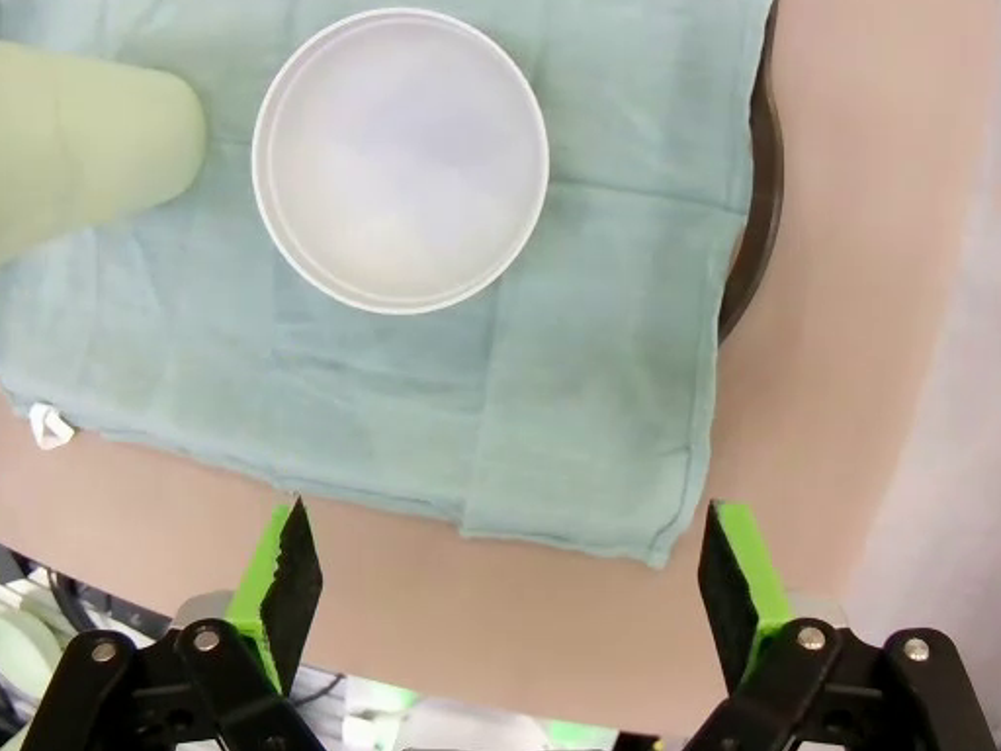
Which side edge of the image, right or left, would the mint green tumbler reach if pushed sideways along the longest route out?
A: right
B: left
-> A
Ignoring the half of the frame that the mint green tumbler is missing from, which half remains to look at, left or right?
A: right
B: left
-> B
